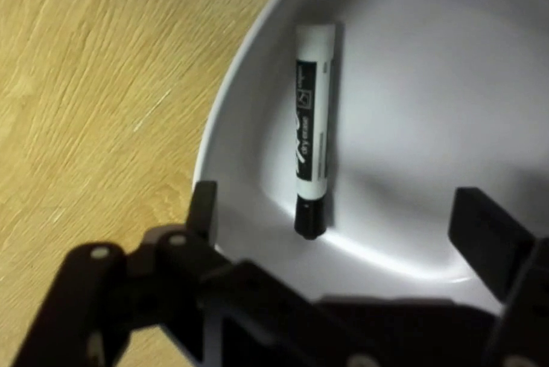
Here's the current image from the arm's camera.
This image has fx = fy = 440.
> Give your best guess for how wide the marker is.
Close to 1.7 centimeters.
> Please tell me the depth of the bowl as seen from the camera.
Roughly 21.0 centimeters from the viewpoint.
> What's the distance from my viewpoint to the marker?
I'd estimate 22.6 centimeters.
